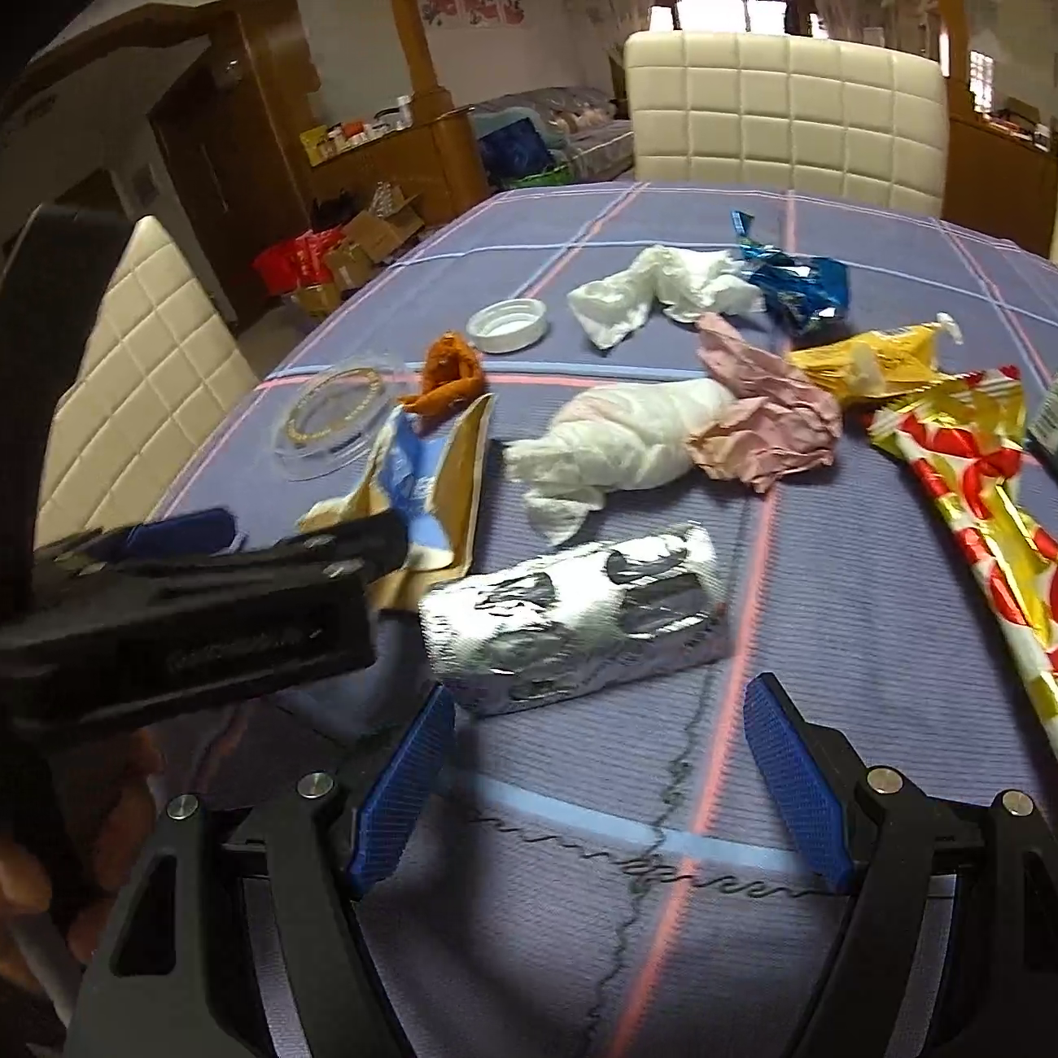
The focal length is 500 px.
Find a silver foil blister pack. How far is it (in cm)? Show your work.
Pixel: (574, 622)
Edge pixels: (431, 661), (721, 583)
Apparent span = √((721 - 431)² + (661 - 583)²) = 300 px
True span ≈ 7.3 cm
Distance from the camera = focal length × true span / apparent span = 500 × 7.3 / 300 = 12.2 cm
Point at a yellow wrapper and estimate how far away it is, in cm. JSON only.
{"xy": [876, 365], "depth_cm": 15.5}
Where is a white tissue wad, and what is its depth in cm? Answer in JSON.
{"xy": [614, 439], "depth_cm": 14.7}
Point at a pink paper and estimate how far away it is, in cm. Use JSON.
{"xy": [782, 427], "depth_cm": 15.3}
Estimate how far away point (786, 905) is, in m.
0.09
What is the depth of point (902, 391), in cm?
15.8
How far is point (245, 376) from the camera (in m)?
0.52
